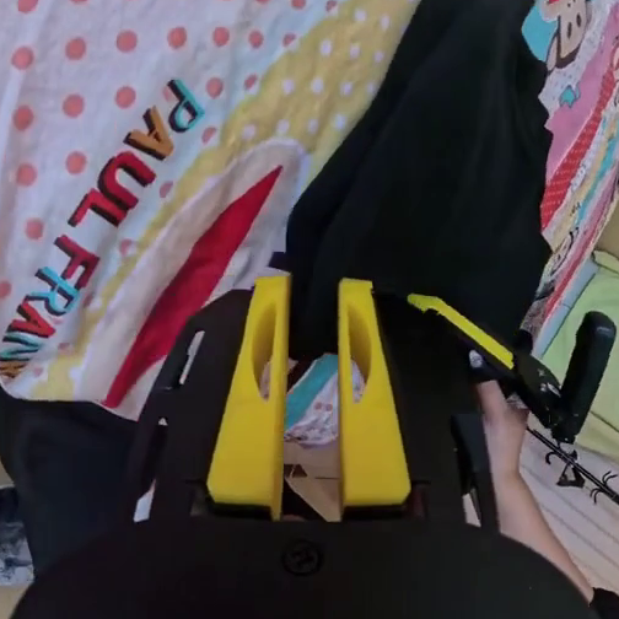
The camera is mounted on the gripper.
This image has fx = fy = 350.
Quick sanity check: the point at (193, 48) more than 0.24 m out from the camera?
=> no
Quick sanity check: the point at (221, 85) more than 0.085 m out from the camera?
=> yes
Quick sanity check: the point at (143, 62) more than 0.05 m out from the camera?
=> yes
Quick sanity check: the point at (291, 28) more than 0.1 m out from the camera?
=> yes
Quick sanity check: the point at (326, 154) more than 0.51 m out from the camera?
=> no
